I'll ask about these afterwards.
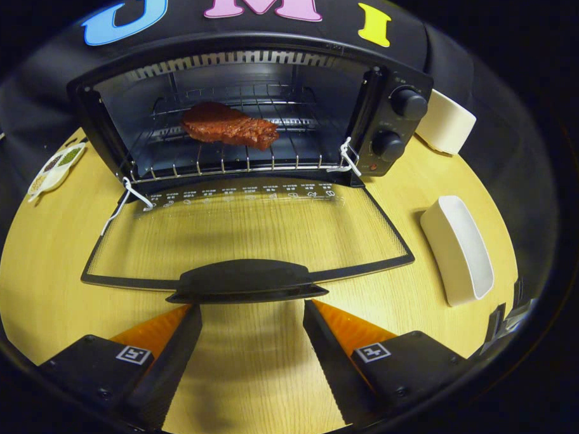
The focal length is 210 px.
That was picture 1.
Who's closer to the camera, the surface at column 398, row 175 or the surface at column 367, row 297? surface at column 367, row 297
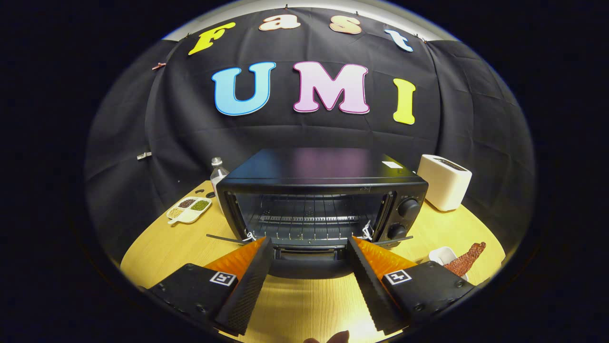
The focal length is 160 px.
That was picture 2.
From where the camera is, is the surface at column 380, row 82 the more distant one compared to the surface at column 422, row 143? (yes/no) No
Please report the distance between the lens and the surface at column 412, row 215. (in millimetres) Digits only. 210
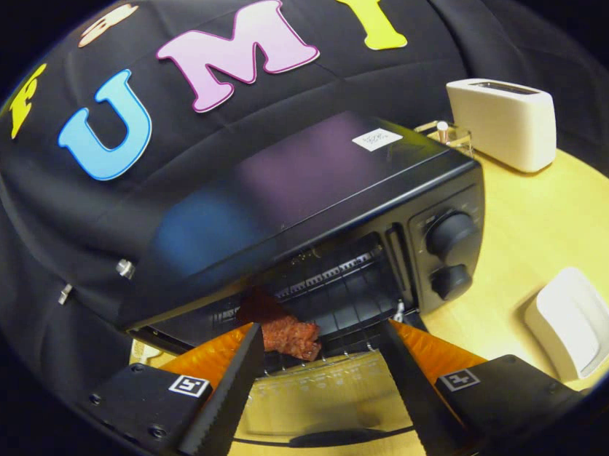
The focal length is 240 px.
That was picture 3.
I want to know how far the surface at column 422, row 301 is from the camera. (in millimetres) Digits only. 186
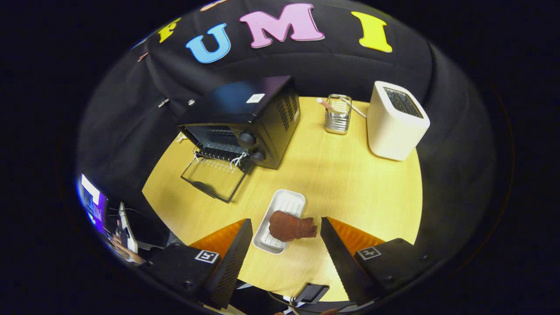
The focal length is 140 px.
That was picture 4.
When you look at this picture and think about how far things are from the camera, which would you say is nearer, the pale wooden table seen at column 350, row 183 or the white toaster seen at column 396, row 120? white toaster
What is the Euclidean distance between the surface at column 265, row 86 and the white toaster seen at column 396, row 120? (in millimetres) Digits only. 330
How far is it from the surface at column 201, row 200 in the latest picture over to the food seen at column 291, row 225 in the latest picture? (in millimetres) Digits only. 323
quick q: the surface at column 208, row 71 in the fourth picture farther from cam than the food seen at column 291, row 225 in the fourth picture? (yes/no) Yes
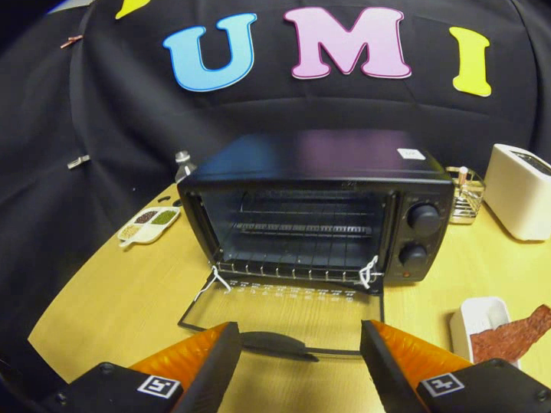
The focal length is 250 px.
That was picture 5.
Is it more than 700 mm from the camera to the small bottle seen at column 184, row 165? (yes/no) No
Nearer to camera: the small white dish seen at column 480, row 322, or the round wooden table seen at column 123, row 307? small white dish
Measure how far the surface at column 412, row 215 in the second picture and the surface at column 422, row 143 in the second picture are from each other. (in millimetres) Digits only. 782
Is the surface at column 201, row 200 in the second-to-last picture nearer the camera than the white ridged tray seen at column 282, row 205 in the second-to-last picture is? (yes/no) No
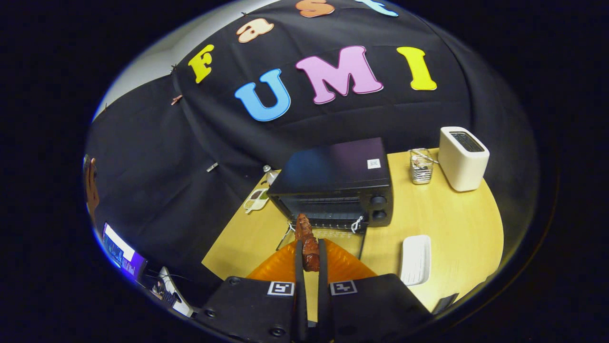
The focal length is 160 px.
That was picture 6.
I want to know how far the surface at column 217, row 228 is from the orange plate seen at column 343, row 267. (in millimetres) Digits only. 1263
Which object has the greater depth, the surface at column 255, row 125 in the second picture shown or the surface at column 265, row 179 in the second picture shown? surface at column 255, row 125 in the second picture shown
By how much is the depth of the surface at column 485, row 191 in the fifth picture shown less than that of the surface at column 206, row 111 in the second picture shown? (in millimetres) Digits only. 123
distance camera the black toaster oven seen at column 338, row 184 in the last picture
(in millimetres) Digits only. 353
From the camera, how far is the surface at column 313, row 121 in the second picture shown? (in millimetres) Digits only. 662
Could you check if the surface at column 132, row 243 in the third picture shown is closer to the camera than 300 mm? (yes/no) No
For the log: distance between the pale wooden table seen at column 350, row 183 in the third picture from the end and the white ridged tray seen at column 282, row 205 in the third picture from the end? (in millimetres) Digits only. 177
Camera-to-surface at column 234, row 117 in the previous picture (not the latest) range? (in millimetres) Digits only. 769
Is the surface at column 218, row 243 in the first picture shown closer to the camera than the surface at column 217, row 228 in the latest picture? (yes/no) Yes
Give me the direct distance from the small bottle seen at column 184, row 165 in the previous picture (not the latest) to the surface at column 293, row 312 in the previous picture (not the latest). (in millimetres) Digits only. 371
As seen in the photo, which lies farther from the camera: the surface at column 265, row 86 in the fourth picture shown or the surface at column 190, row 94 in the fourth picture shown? surface at column 190, row 94 in the fourth picture shown
